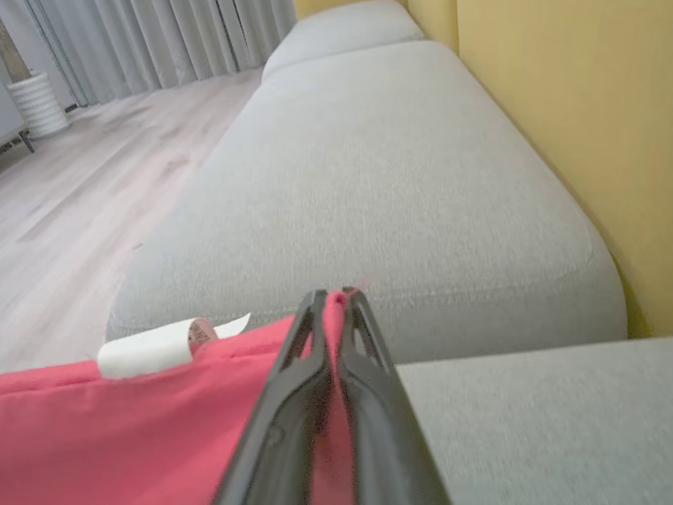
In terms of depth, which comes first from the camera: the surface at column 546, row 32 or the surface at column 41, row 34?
The surface at column 546, row 32.
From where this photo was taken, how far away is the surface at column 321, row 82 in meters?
Roughly 0.980 m.
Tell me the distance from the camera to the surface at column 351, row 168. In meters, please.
Roughly 0.573 m.
